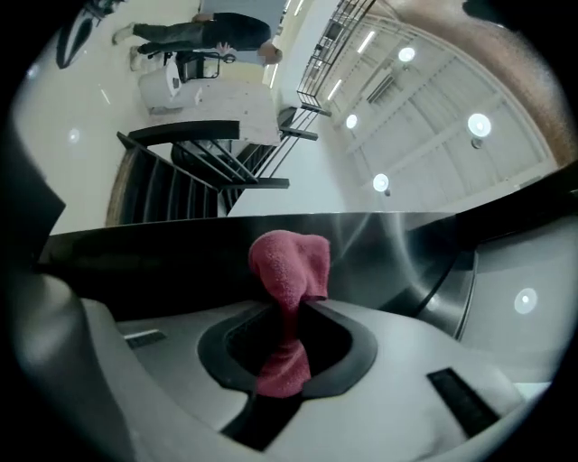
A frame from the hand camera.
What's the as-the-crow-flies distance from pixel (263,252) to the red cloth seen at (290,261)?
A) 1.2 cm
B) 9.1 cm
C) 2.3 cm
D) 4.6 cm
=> C)
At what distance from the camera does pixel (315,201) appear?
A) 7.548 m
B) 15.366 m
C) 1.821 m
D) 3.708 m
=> D)
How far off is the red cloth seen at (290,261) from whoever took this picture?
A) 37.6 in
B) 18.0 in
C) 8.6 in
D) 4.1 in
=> D)
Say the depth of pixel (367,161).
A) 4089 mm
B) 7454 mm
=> A)
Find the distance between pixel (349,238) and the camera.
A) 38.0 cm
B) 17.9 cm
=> B)
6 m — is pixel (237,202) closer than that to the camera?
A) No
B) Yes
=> B)
